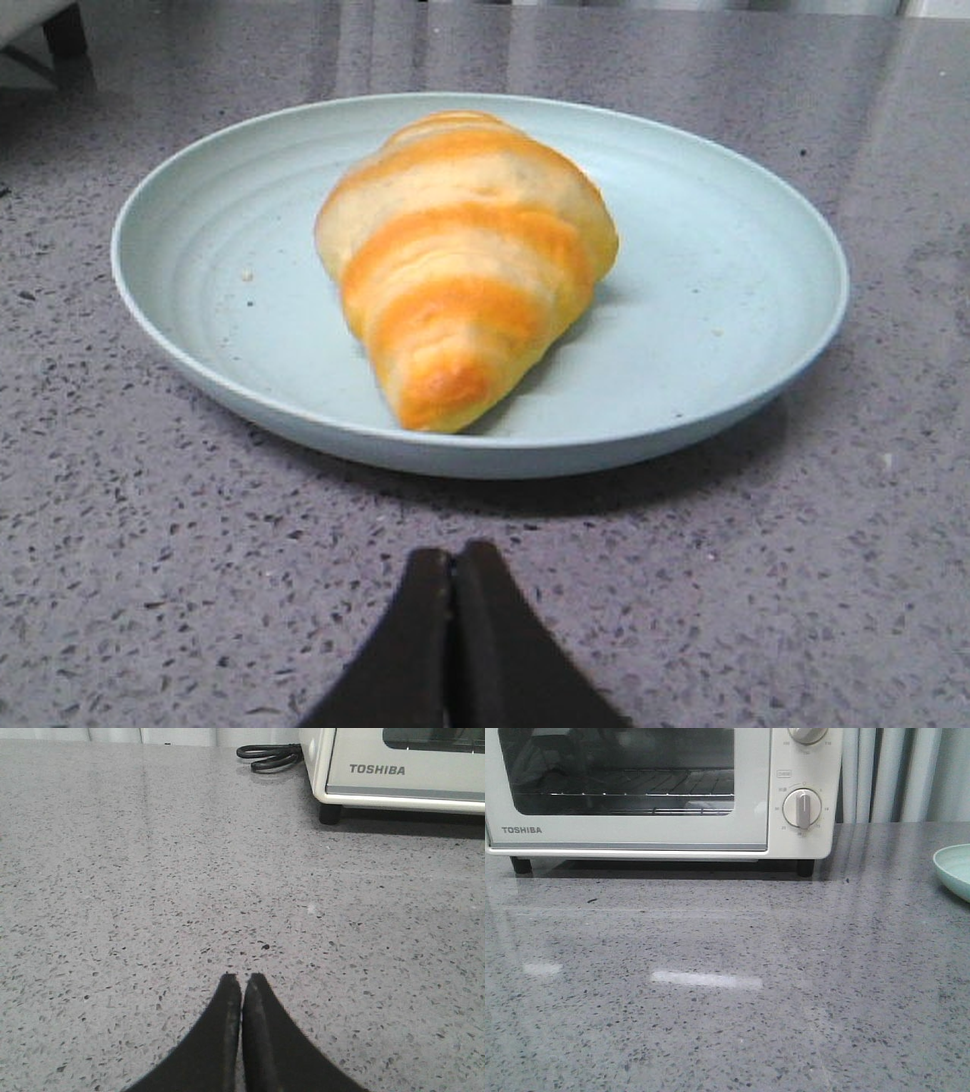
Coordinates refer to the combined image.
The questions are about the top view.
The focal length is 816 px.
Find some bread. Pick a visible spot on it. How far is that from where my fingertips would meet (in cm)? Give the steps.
Where the fingertips would meet: pixel (468, 606), depth: about 11.7 cm
Bread: pixel (465, 258), depth: about 19.6 cm
Forward = object depth - fingertip depth = 19.6 - 11.7 = 7.9 cm
Right of the fingertips: about 0.0 cm
Down from the fingertips: about -6.2 cm
Distance = sqrt(forward^2 + right^2 + down^2) = sqrt(7.9^2 + 0.0^2 + (-6.2)^2) = 10.0 cm
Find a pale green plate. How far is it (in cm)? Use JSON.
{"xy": [724, 358], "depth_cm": 22.2}
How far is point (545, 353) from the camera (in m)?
0.224
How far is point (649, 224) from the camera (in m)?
0.279
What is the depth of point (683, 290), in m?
0.250
